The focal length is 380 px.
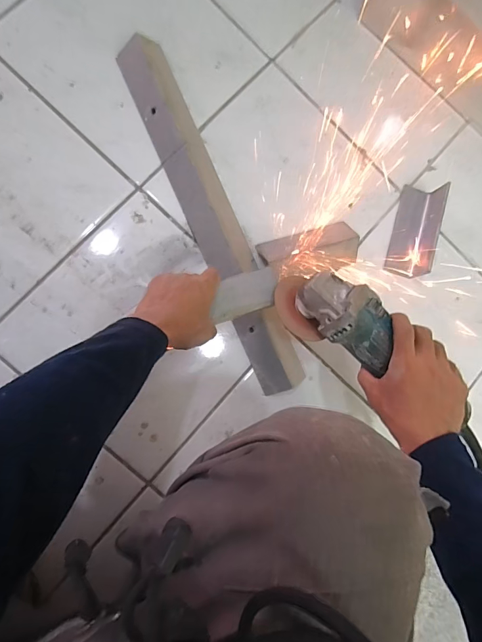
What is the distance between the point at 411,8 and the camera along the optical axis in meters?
0.583

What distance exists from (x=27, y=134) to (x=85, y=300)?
247 millimetres

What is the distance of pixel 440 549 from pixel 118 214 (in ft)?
1.857

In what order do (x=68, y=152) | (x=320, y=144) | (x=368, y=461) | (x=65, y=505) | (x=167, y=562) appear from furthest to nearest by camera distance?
(x=320, y=144)
(x=68, y=152)
(x=65, y=505)
(x=368, y=461)
(x=167, y=562)

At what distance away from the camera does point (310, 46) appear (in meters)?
0.608

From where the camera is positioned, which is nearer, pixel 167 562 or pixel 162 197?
pixel 167 562

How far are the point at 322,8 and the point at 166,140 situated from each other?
0.356 metres

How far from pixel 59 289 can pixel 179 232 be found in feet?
0.620

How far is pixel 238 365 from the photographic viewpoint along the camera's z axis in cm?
56.3

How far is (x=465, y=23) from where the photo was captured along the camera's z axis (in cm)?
55.7

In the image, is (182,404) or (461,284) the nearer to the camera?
(182,404)

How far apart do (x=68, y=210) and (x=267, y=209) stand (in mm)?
289

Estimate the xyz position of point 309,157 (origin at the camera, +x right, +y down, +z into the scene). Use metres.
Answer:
(0.108, -0.258, 0.595)

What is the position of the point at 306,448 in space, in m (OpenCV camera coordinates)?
(0.032, 0.063, 0.187)

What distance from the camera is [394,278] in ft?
1.994

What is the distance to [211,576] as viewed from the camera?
190 millimetres

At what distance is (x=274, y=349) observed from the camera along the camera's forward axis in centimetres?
53.9

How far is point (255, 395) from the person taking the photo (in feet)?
1.864

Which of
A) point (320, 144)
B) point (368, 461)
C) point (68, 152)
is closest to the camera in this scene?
point (368, 461)

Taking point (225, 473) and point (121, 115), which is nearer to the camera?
point (225, 473)

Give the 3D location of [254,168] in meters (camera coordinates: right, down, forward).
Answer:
(0.021, -0.237, 0.585)

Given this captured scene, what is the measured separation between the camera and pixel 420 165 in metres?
0.637

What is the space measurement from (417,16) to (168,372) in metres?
0.665
